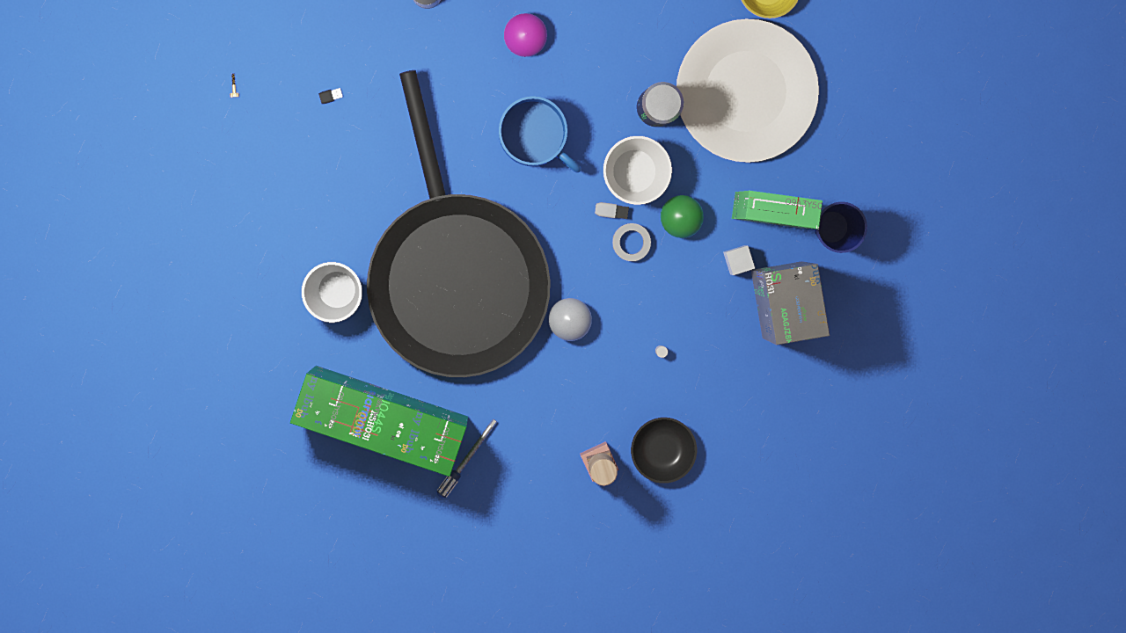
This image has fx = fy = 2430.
Measure the straight-line distance from the ball at (525, 34) to the plate at (748, 90). Report lengths in feet. No need to be exact. Spell it out.

one foot

Measure the straight-line distance from the can at (660, 104) to the cup at (842, 227). Report lengths in feet. No need to be exact. Spell it out.

one foot

In this image, is the plate at (748, 90) narrower than 1 foot? Reply YES or NO.

YES

